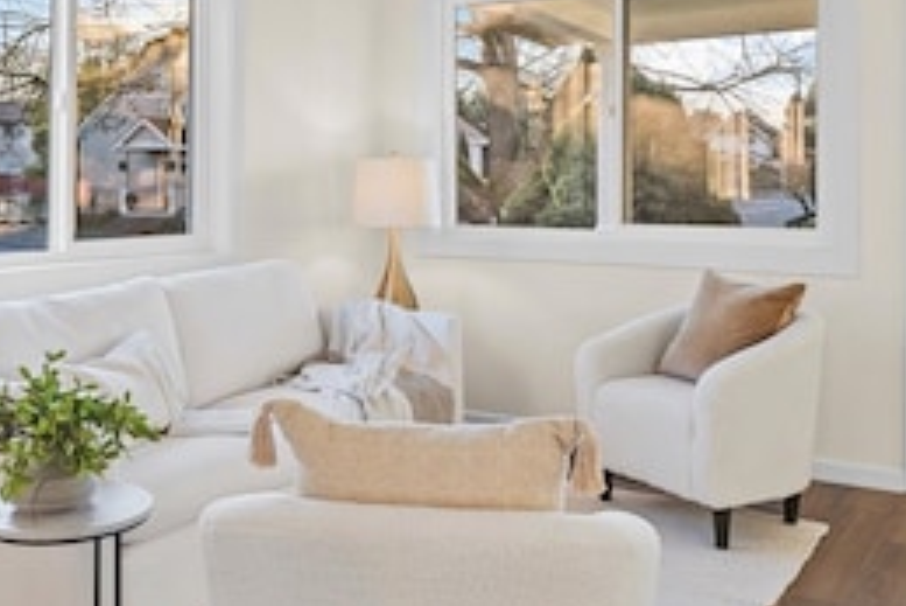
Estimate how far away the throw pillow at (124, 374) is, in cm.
322.5
